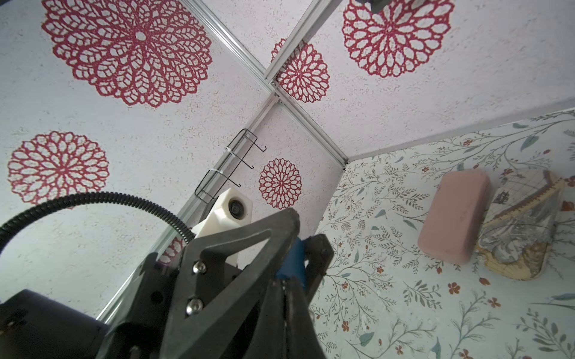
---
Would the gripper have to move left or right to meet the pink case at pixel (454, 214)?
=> right
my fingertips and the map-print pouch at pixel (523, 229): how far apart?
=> 0.358 metres
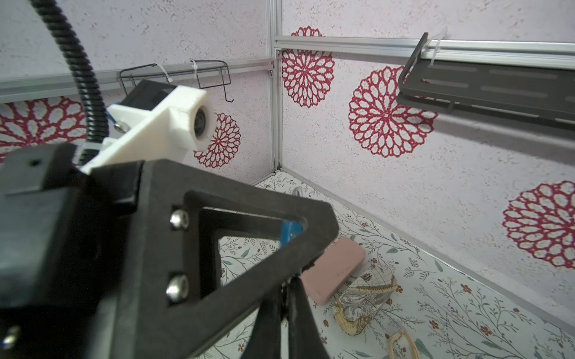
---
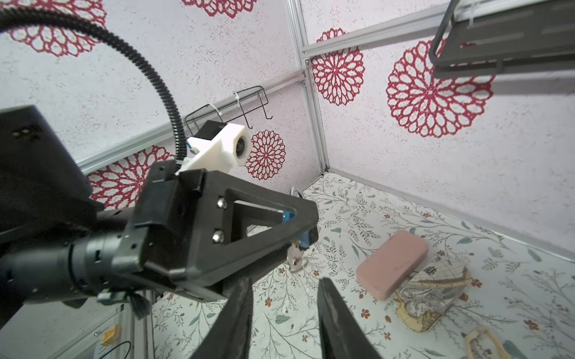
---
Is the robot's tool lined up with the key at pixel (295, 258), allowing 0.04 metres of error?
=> yes
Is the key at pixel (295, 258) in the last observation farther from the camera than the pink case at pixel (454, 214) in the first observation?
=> no
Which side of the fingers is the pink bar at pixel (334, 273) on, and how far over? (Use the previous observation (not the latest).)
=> right by 0.107 metres
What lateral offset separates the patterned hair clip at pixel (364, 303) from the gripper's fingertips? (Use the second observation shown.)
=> right by 0.150 metres
